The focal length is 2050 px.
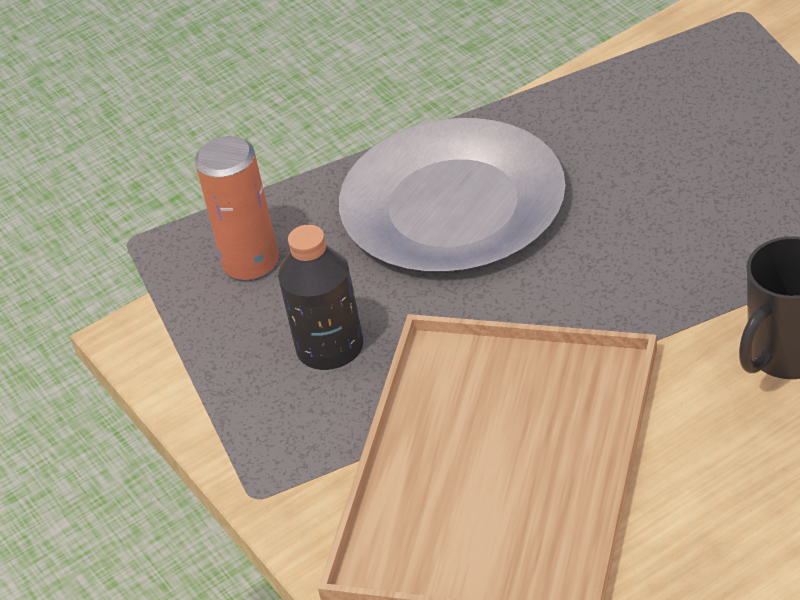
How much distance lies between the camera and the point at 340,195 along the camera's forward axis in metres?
1.909

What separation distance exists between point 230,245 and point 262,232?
1.22 inches

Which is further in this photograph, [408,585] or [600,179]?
[600,179]

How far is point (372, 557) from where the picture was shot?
1.619 m

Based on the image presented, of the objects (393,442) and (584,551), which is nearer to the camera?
(584,551)

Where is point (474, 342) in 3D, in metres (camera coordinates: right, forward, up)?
(0.064, 1.772, -0.037)

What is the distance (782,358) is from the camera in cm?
168.5

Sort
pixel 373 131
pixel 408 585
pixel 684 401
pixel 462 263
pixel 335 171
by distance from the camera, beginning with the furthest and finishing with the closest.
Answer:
pixel 373 131
pixel 335 171
pixel 462 263
pixel 684 401
pixel 408 585

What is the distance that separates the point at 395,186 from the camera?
6.324 ft

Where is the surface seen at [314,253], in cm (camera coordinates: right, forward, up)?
(-7.1, 170.1, 3.9)

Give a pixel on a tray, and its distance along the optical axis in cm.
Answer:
[494, 464], 167.1 cm

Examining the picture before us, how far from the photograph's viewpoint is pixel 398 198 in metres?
1.916

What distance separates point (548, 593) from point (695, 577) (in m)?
0.113

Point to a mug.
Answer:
(771, 311)

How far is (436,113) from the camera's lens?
117.68 inches

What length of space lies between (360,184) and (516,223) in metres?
0.159

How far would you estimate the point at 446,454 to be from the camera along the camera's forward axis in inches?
66.35

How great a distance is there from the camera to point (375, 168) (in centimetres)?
193.7

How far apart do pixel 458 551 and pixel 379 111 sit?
4.847 ft
